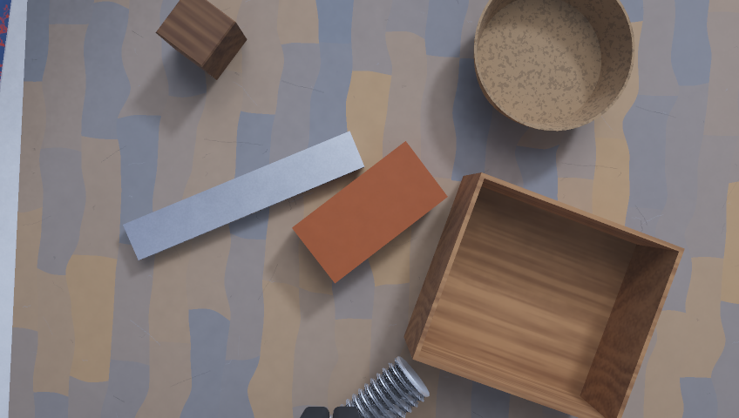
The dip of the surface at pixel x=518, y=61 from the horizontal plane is 0 degrees.
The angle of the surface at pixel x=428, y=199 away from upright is 90 degrees.
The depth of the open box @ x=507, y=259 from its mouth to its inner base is 2.8 cm.
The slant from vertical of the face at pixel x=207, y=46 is 89 degrees.
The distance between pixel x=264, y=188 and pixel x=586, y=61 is 14.8 cm.
